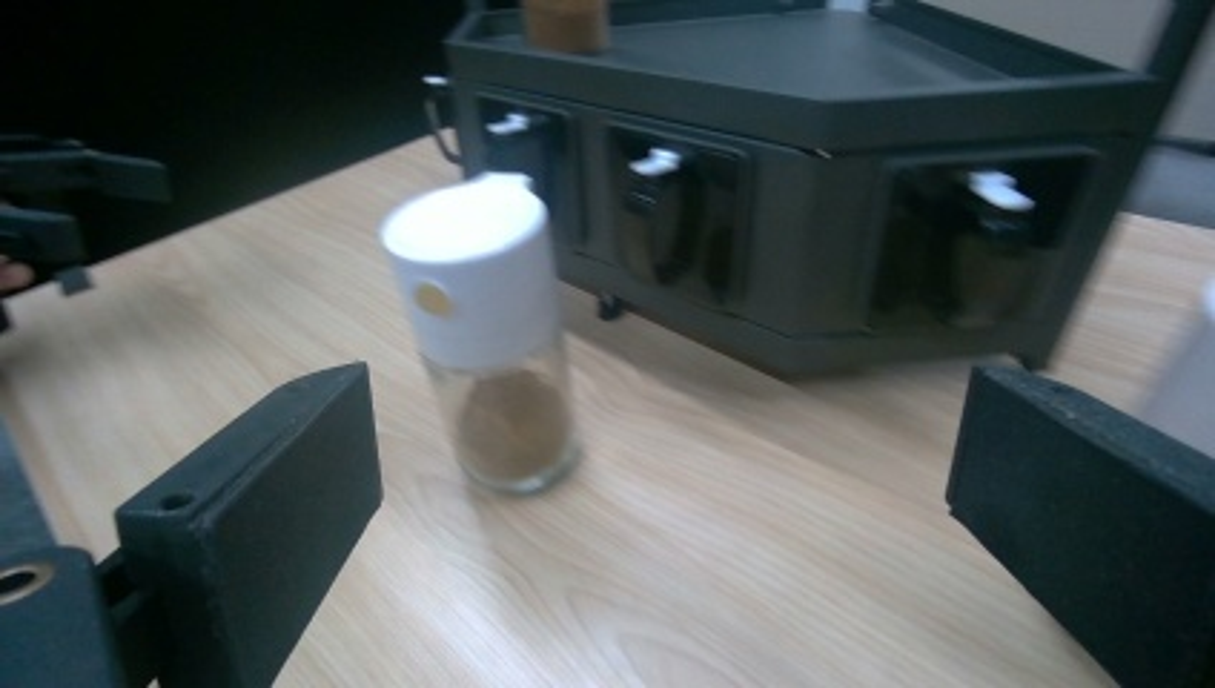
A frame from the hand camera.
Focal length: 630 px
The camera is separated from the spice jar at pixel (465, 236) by 23.0 centimetres.
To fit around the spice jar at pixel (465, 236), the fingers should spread 5.5 centimetres.
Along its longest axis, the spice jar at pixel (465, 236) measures 14.0 centimetres.
